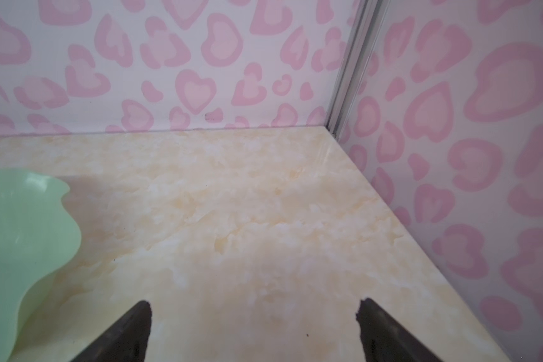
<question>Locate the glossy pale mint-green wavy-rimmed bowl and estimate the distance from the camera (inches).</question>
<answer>x=34, y=230, 8.1 inches</answer>
